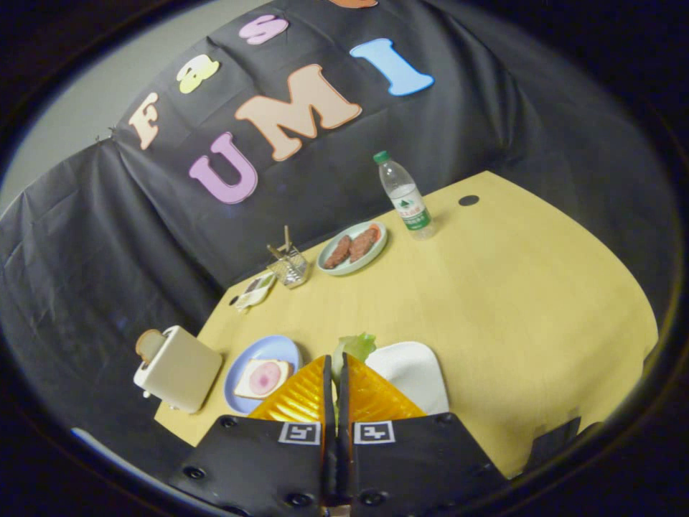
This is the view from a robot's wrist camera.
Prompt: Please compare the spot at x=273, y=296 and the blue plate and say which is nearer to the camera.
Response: blue plate

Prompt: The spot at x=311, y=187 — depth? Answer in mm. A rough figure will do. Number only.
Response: 862

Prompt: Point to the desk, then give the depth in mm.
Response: x=507, y=301, 276mm

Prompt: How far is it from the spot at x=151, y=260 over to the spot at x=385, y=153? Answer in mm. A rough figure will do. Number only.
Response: 1190

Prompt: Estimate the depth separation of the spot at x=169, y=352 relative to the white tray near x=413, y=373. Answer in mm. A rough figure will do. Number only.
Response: 127

